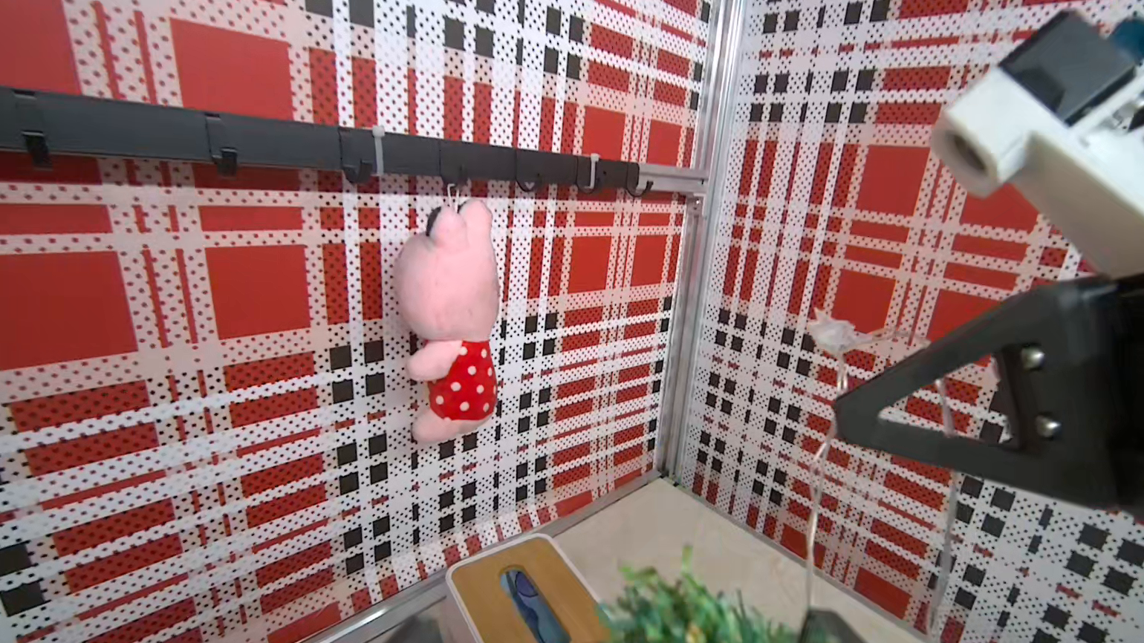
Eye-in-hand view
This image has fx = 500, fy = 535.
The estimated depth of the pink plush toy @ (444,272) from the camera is 42 cm.
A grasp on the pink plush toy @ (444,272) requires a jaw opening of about 8 cm.
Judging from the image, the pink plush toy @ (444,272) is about 19 cm long.
